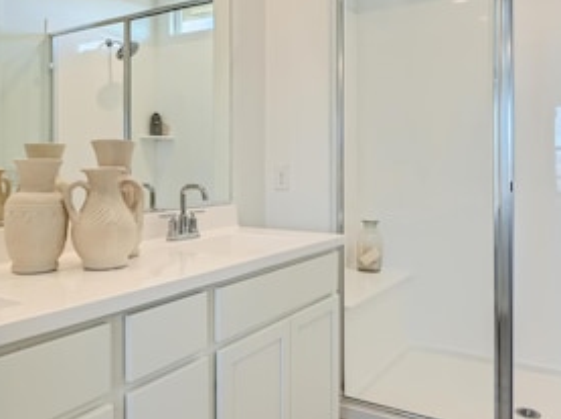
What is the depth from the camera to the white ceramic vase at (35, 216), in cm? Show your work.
Opposite edges: (35, 158), (35, 275)
Actual span across the line of sight ≈ 29.3 cm
Span in the image = 275 − 158 = 117 px
Focal length ≈ 500 px
Distance = focal length × actual span / span in the image = 500 × 29.3 / 117 = 125.2 cm
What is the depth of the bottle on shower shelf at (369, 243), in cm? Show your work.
Opposite edges: (369, 219), (369, 272)
Actual span across the line of sight ≈ 32.0 cm
Span in the image = 272 − 219 = 53 px
Distance = focal length × actual span / span in the image = 500 × 32.0 / 53 = 301.9 cm
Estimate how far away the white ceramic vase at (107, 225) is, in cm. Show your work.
Opposite edges: (100, 166), (100, 271)
Actual span across the line of sight ≈ 27.7 cm
Span in the image = 271 − 166 = 105 px
Distance = focal length × actual span / span in the image = 500 × 27.7 / 105 = 131.9 cm
